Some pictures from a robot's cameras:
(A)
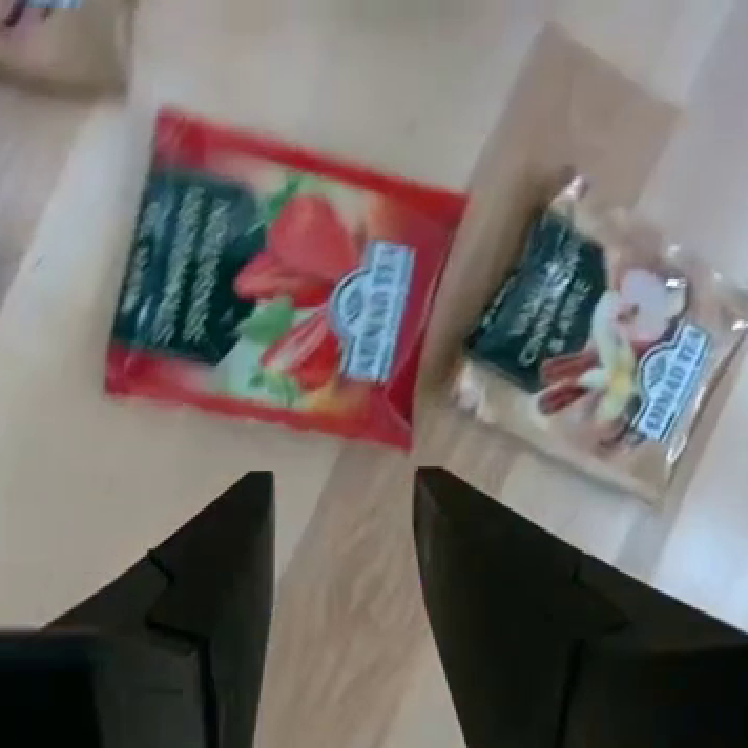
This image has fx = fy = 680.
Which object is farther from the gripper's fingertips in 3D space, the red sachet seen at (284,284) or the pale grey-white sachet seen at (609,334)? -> pale grey-white sachet
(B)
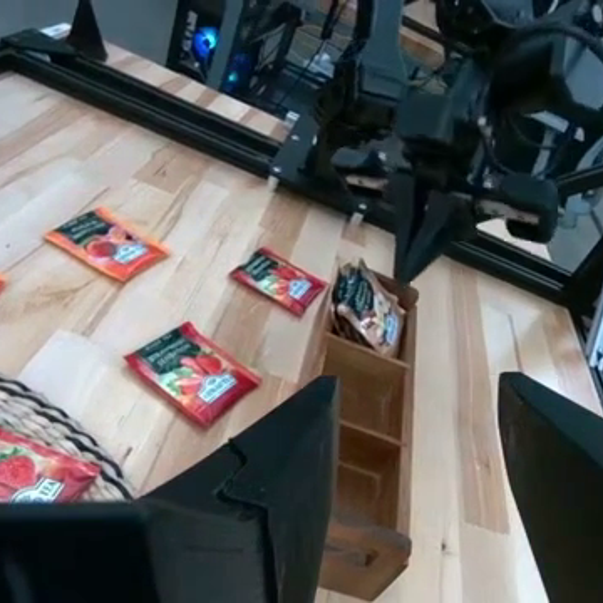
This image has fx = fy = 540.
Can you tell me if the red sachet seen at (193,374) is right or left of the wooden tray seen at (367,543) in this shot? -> left
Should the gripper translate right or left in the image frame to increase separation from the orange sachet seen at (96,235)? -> right
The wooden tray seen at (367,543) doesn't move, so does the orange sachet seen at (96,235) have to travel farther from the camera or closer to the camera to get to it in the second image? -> closer
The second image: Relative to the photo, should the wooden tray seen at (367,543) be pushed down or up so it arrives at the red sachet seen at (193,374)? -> up
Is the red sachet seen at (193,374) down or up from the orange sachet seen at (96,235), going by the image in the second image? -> down
